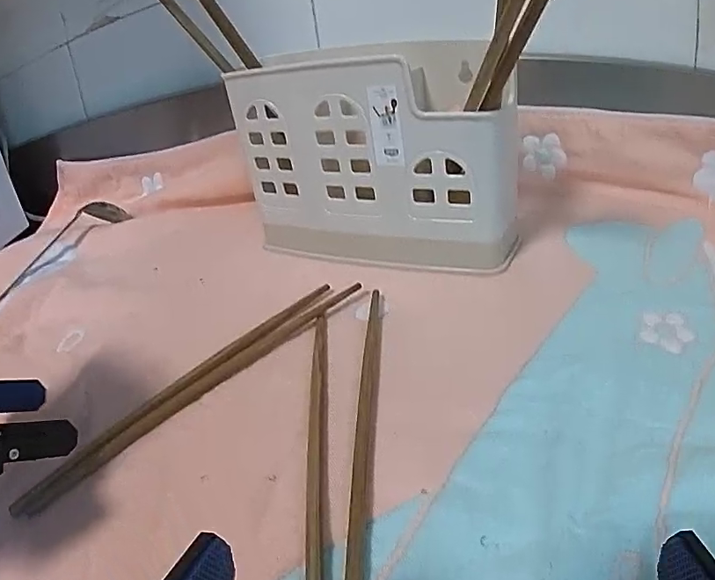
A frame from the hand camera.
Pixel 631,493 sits 184 millimetres from the camera.
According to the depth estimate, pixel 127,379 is 316 millimetres from the camera.
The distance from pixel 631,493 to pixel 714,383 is 88 millimetres.
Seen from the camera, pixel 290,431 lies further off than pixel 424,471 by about 34 millimetres.
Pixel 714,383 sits 225 millimetres from the camera.
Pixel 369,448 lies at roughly 235 millimetres from the camera.
